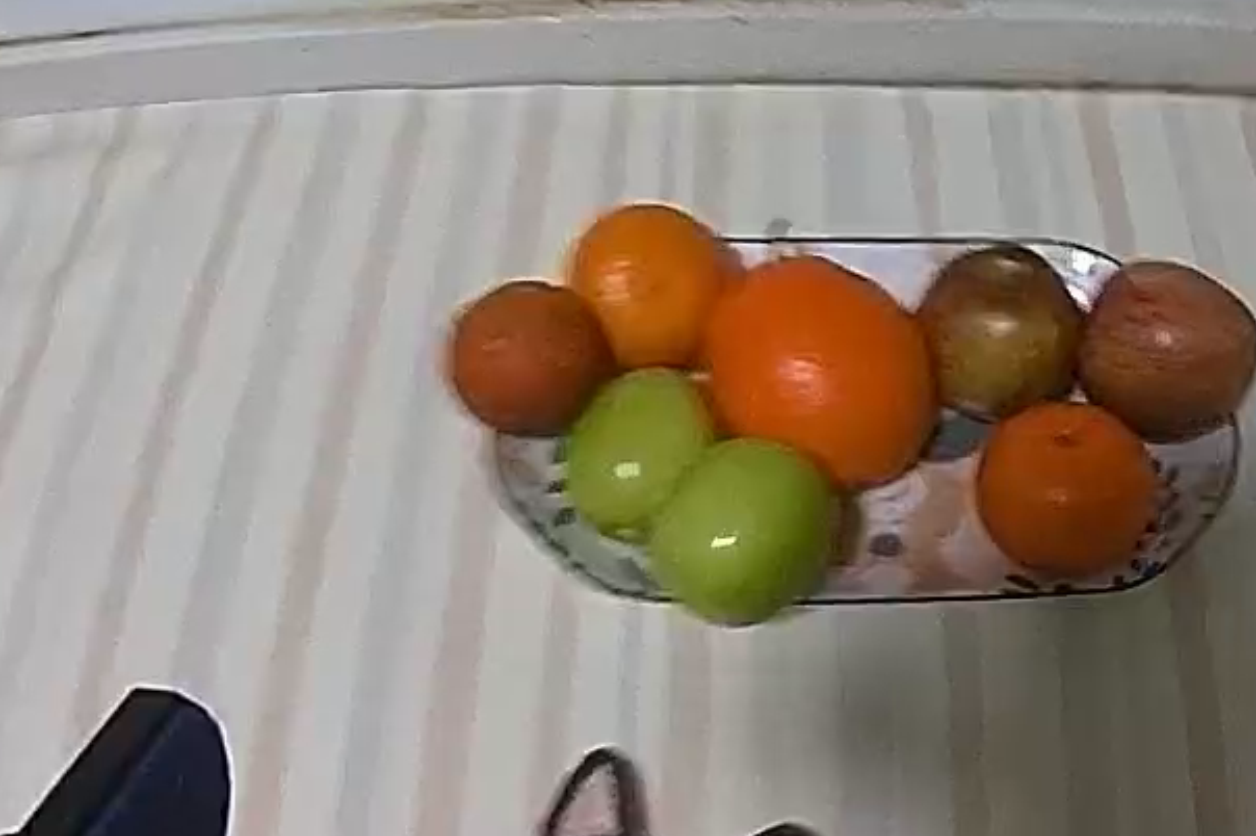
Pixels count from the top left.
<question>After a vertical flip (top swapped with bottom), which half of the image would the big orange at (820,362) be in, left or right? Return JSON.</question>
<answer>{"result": "right"}</answer>
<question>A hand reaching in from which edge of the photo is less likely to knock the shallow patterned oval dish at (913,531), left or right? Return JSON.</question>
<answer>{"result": "left"}</answer>
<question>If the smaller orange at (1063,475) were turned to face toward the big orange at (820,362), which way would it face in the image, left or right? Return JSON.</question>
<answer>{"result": "left"}</answer>
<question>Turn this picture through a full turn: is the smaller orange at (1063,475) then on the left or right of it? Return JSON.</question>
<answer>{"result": "right"}</answer>
